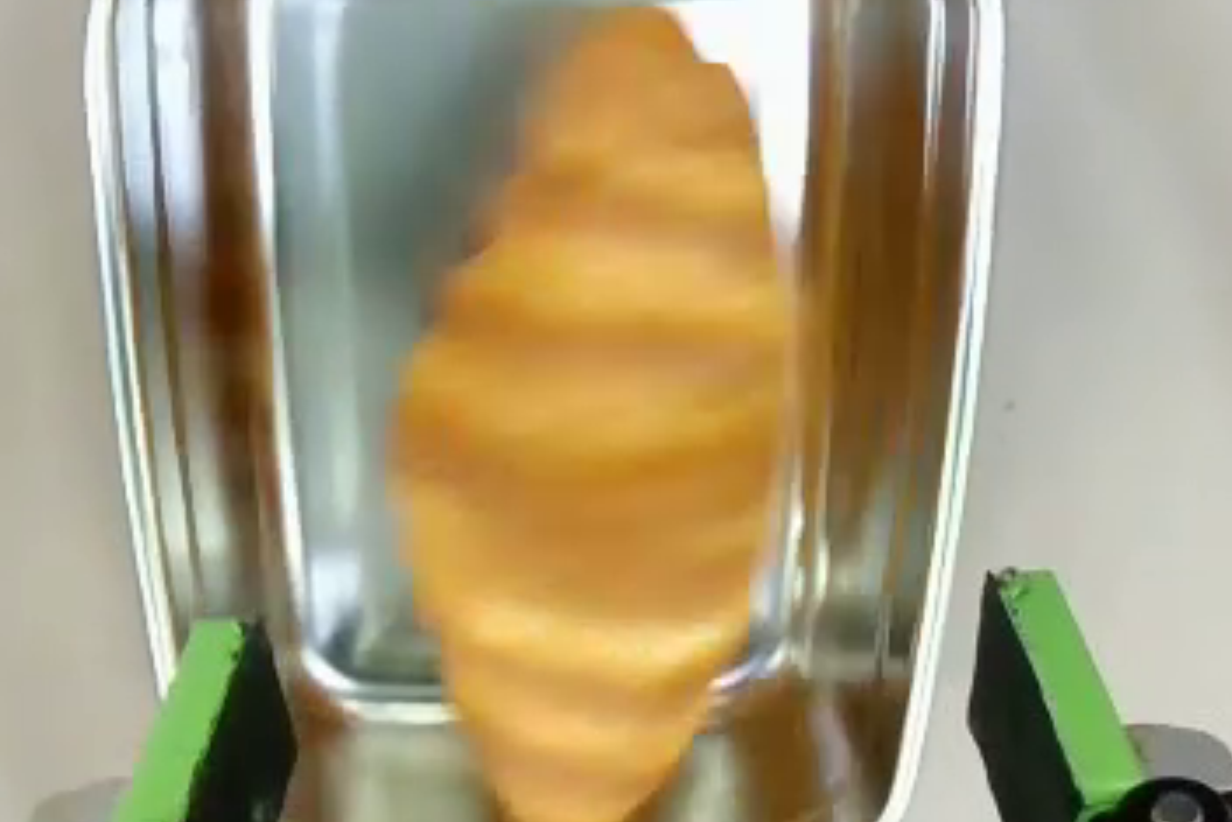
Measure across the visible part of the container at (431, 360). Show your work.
Physical span ≈ 12.8 cm
Endpoints: (113, 360), (974, 360)
Span in pixels = 974 - 113 = 861 px
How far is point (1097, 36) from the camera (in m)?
0.224
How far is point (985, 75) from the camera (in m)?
0.171
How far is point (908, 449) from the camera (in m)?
0.202
